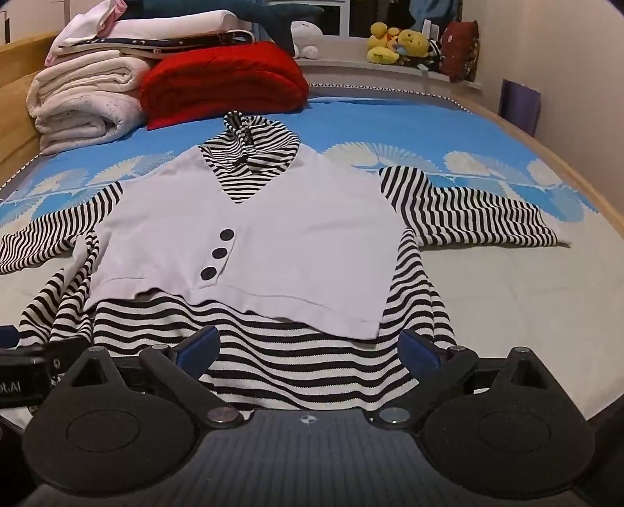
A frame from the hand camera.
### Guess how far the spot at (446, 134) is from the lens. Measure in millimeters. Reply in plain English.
Measured from the camera, the spot at (446, 134) is 803 mm away.

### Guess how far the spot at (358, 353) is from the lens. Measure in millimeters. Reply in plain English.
Measured from the camera, the spot at (358, 353) is 275 mm away.

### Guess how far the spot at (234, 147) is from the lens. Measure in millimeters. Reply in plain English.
Measured from the camera, the spot at (234, 147) is 644 mm away.

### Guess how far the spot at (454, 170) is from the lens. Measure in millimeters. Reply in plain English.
Measured from the camera, the spot at (454, 170) is 602 mm away.

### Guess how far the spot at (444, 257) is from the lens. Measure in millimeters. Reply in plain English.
Measured from the camera, the spot at (444, 257) is 382 mm away.

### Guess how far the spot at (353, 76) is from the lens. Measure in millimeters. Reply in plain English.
Measured from the camera, the spot at (353, 76) is 1229 mm away.

